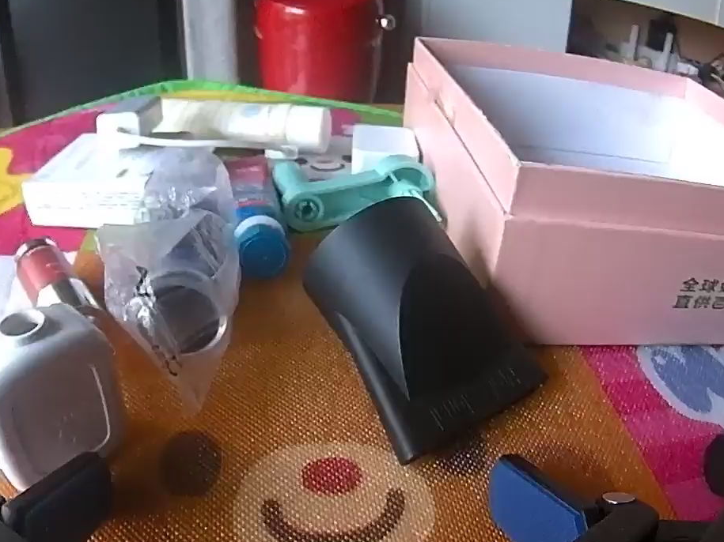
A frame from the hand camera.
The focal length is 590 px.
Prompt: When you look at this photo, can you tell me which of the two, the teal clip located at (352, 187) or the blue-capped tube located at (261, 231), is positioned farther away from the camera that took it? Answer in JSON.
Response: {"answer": "teal clip"}

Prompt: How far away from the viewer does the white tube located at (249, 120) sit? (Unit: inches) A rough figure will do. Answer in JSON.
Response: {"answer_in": 13}

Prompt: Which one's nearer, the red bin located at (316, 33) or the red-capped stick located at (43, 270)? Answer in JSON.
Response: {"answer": "red-capped stick"}

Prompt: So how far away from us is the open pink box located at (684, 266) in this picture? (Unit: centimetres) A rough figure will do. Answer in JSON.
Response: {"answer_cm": 18}

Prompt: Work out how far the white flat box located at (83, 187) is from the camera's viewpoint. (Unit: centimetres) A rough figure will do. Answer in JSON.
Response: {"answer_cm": 26}

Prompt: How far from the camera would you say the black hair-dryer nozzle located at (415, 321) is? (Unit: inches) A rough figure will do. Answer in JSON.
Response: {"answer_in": 7}

